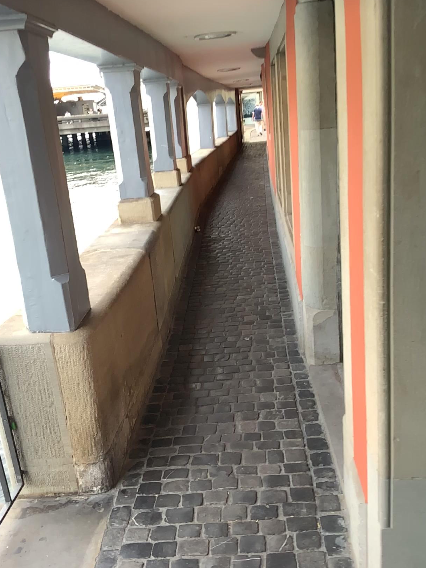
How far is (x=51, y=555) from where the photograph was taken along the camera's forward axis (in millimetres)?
2103

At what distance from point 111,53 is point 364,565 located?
2733 mm

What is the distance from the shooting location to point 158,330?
372 centimetres

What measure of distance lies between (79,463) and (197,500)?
0.54 metres

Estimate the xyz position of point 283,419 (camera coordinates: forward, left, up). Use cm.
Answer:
(282, -36, -69)

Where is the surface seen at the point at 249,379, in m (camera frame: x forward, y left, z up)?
(3.25, -0.22, -0.56)

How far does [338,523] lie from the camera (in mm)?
2071

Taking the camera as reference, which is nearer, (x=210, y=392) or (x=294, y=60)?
(x=294, y=60)

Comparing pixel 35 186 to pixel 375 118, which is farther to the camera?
pixel 35 186

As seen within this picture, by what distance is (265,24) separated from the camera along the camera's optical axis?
167 inches

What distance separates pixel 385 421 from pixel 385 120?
0.75 m

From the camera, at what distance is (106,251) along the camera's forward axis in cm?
330

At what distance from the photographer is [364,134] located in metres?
1.35

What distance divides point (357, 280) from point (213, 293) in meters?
3.11

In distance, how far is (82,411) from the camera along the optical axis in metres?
2.34

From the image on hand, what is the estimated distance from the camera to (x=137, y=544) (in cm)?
209

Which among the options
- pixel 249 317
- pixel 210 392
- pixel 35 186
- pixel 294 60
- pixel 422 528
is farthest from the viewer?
pixel 249 317

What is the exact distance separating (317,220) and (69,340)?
1500 millimetres

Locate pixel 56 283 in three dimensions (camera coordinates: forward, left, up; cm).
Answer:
(218, 61, 0)

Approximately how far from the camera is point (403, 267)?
1.30 metres

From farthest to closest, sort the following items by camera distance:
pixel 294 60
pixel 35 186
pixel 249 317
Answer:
1. pixel 249 317
2. pixel 294 60
3. pixel 35 186

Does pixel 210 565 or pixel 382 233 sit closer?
pixel 382 233

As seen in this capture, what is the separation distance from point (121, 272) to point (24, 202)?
0.89 metres
